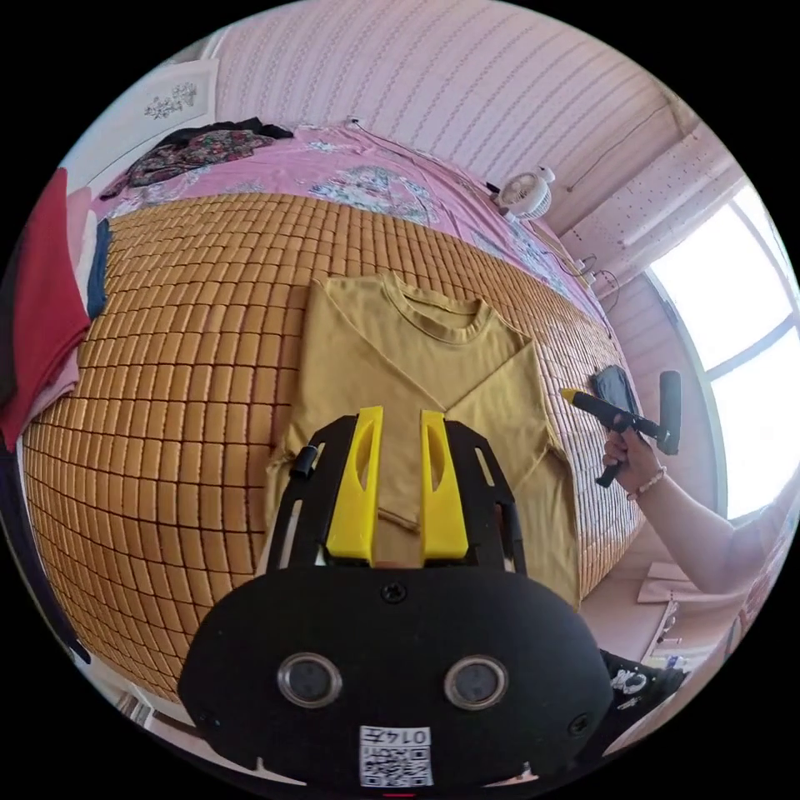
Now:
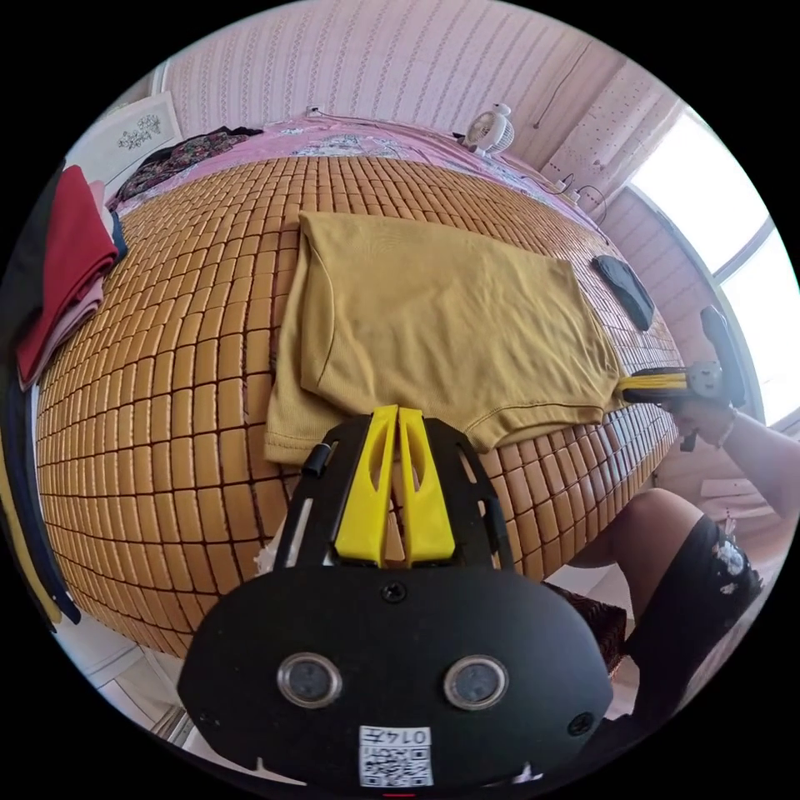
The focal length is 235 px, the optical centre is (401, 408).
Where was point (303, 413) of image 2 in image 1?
hidden
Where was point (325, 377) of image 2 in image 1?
hidden
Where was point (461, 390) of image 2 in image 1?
hidden
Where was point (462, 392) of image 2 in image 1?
hidden
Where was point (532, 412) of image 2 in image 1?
hidden
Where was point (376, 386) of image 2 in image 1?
hidden
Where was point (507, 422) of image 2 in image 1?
hidden
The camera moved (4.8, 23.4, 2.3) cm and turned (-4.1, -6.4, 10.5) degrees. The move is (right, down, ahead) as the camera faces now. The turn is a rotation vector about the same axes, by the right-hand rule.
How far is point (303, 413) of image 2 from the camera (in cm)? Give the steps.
In image 1: hidden, so can't triangulate
Estimated depth ≈ 20.8 cm
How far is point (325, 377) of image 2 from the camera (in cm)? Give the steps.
In image 1: hidden, so can't triangulate
Estimated depth ≈ 21.2 cm
